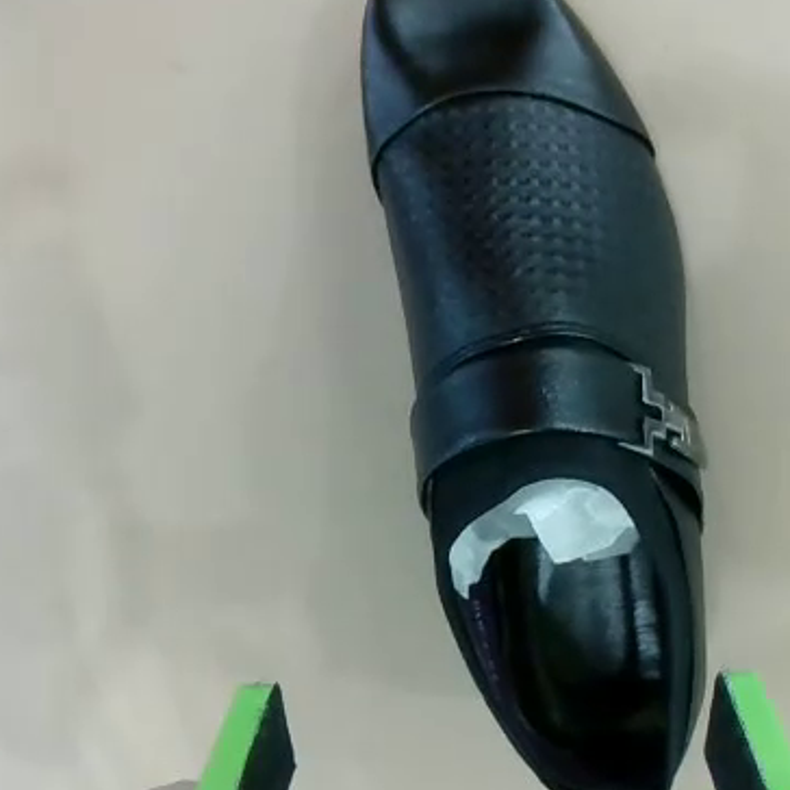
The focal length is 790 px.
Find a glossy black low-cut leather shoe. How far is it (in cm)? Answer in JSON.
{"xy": [511, 146], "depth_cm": 20.2}
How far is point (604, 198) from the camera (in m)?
0.205
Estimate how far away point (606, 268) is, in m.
0.200
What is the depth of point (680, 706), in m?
0.202
